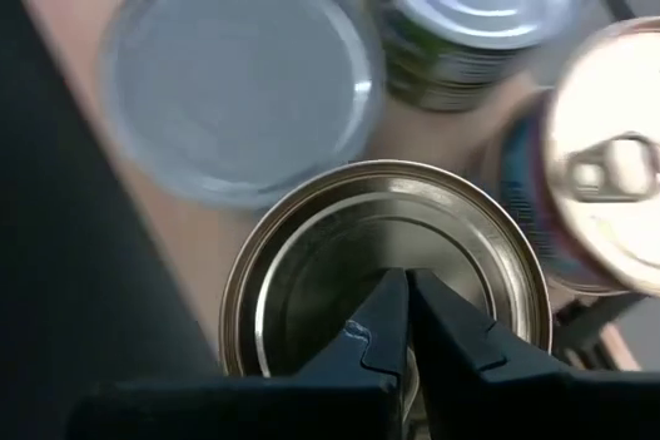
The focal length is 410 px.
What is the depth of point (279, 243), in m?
0.109
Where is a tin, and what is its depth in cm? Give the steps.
Pixel: (387, 213)
Edges: (230, 277), (530, 248)
Size in the image = sqrt((530 - 230)**2 + (277 - 248)**2) = 301 px
Real size ~ 8.2 cm
Distance = focal length * real size / size in the image = 410 * 8.2 / 301 = 11.2 cm
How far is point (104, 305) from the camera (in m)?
0.187
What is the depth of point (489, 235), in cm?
11.3
